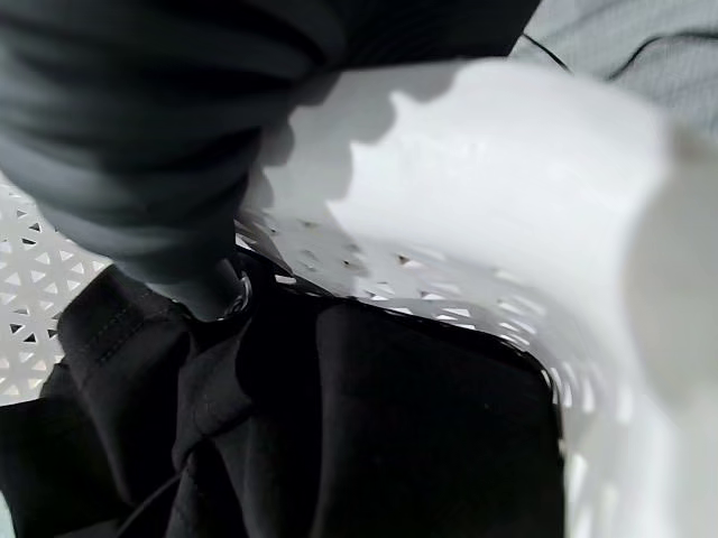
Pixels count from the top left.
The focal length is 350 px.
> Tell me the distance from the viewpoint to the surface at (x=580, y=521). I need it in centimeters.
Around 8.2 centimeters
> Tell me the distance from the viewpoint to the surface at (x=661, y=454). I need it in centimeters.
Around 6.9 centimeters
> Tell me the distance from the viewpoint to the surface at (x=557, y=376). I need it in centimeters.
Around 8.8 centimeters
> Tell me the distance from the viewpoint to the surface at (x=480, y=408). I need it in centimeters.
Around 9.5 centimeters
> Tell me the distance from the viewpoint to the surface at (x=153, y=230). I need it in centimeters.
Around 6.4 centimeters
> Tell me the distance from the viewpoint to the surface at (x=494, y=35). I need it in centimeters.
Around 7.1 centimeters
